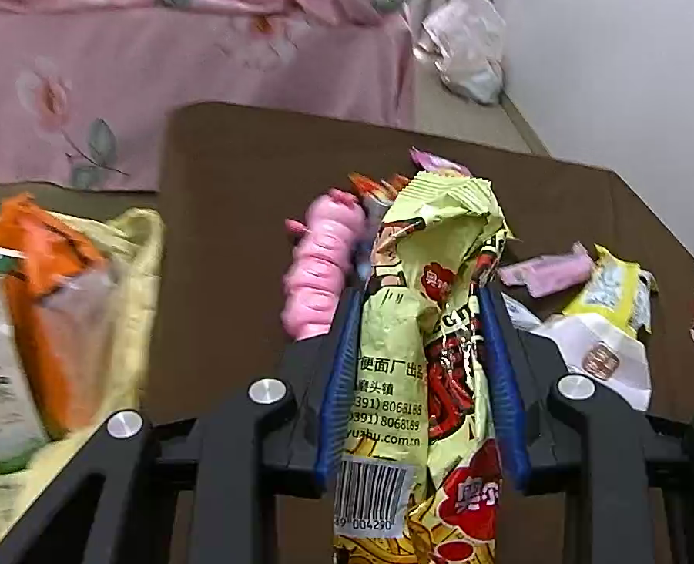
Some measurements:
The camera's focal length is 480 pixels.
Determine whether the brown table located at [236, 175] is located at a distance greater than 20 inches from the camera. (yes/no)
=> no
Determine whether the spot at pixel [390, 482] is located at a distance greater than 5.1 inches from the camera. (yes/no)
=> no
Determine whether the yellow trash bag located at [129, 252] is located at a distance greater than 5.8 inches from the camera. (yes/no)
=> yes
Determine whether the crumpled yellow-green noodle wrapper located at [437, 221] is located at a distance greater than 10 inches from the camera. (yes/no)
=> no
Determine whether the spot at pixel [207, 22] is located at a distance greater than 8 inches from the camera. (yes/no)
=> yes
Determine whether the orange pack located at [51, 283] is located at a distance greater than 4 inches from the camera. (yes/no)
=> yes
